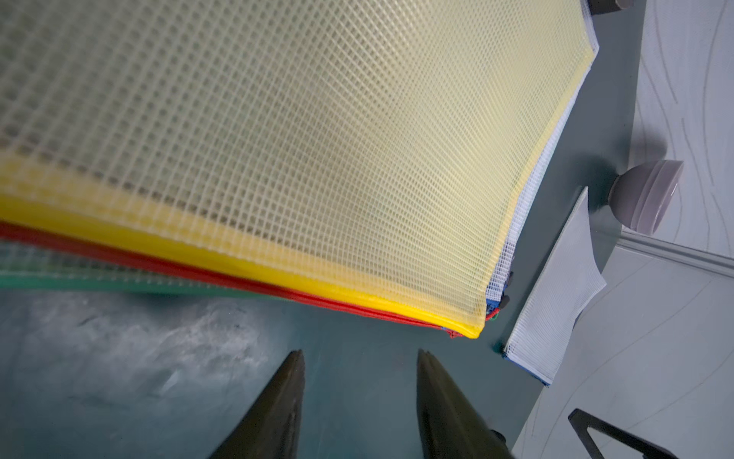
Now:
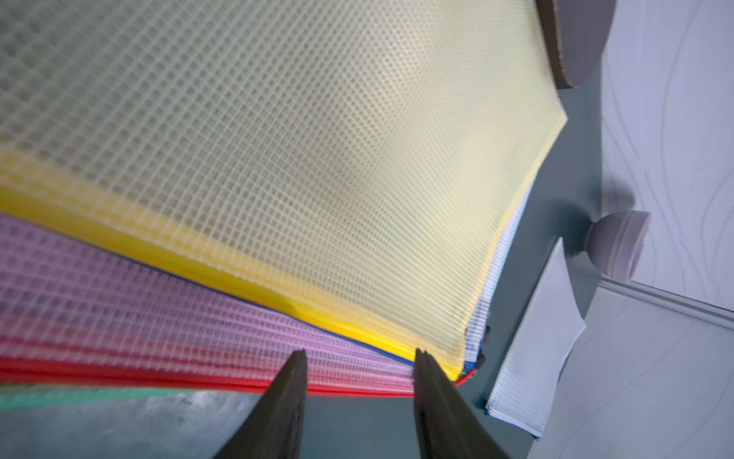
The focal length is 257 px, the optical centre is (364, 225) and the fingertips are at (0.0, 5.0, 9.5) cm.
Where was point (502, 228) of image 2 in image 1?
[522, 184]
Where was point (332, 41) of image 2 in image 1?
out of view
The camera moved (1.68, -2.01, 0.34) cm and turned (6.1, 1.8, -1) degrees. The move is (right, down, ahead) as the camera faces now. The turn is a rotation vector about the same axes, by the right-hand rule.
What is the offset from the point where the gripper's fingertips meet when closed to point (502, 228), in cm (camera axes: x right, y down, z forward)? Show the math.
Same point in image 1: (522, 184)
Lens distortion: small, but non-square pixels can throw off triangulation
Depth: about 21.0 cm
Right of the camera = (x - centre x) * depth / focal length = (502 - 364) * 21.0 / 257 = 11.3 cm
Down from the camera = (y - centre y) * depth / focal length = (228 - 225) * 21.0 / 257 = 0.2 cm
Offset = (right, down, depth) - fingertips = (11.3, 0.2, 21.0) - (0.0, 5.0, 9.5) = (11.3, -4.8, 11.5) cm
Between the fingers? no
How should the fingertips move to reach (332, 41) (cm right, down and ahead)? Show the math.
Same point in image 1: out of view, so can't triangulate
Depth: about 9.7 cm
Right of the camera: about -1.2 cm
Down from the camera: about -6.5 cm
Offset = (right, down, depth) - fingertips = (-1.2, -6.5, 9.7) - (0.0, 5.0, 9.5) = (-1.2, -11.5, 0.2) cm
Between the fingers? no
